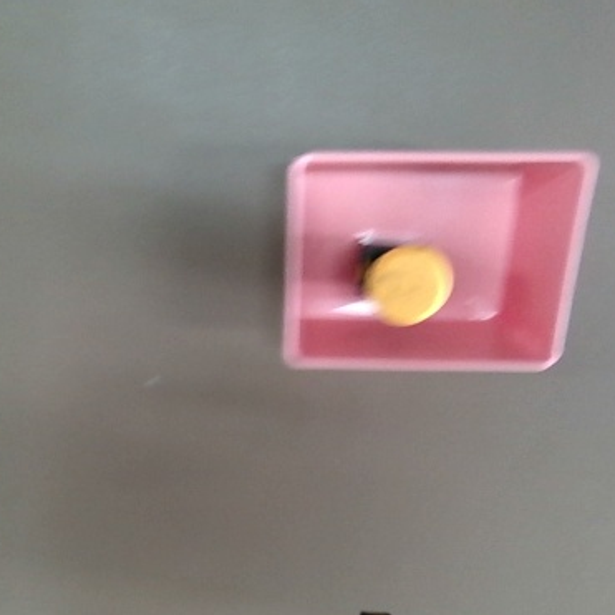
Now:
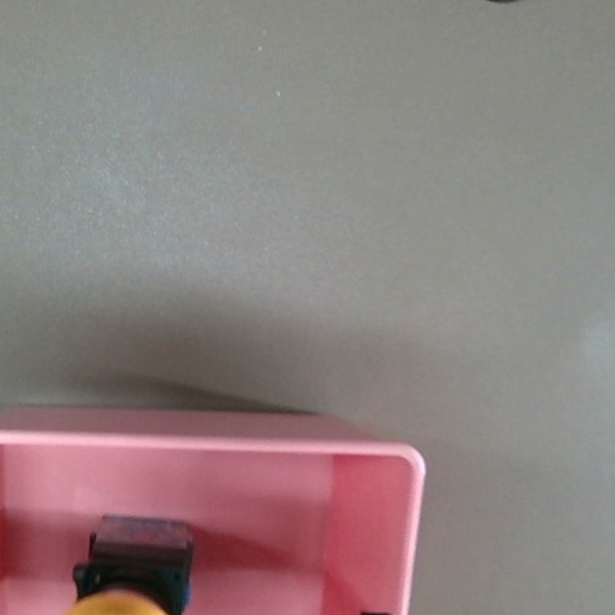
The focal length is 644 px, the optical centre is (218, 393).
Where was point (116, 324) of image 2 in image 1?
[377, 105]
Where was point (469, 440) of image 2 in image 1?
[614, 178]
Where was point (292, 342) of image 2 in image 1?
[494, 112]
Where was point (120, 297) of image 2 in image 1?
[380, 86]
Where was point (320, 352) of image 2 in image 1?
[513, 118]
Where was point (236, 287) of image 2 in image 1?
[458, 74]
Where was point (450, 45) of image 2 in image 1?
out of view
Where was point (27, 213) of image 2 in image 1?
[323, 30]
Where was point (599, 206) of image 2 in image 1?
out of view
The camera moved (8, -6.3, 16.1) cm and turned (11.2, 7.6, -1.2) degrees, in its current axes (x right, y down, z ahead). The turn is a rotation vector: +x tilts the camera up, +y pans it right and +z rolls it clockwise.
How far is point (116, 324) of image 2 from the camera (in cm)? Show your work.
In image 1: (377, 105)
Lens distortion: small
Corrected for the turn = (377, 105) rotated by (-11.2, -7.6, 1.2) degrees = (286, 253)
Shift in x = 286 - 116 = 170 px
Pixels from centre = 286 - 218 = 68 px
Depth = (focal length * move right - pixels from centre * move ahead) / shift = (644 * 8 - 68 * 16.1) / 170 = (5152 - 1094.8) / 170 = 4057.2 / 170 = 23.9 cm
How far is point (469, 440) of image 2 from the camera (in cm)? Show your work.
In image 1: (614, 178)
Lens distortion: small
Corrected for the turn = (614, 178) rotated by (-11.2, -7.6, 1.2) degrees = (494, 327)
Shift in y = 327 - 440 = -113 px
Pixels from centre = 327 - 393 = -66 px
Depth = (focal length * move down - pixels from centre * move ahead) / shift = (644 * (-6.3) - (-66) * 16.1) / (-113) = (-4057.2 - (-1062.6)) / (-113) = -2994.6 / (-113) = 26.5 cm
